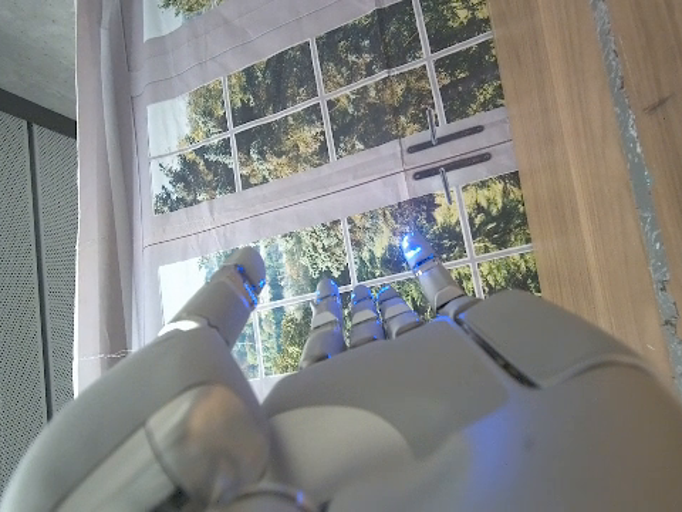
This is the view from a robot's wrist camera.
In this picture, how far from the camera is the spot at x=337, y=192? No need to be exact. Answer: It's about 57 centimeters away.
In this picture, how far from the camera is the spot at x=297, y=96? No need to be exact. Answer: It's about 62 centimeters away.
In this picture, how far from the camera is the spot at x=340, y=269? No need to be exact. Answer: It's about 56 centimeters away.
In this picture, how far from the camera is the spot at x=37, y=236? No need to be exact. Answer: It's about 122 centimeters away.
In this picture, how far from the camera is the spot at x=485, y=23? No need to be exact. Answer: It's about 53 centimeters away.
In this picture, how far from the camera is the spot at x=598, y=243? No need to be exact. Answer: It's about 29 centimeters away.
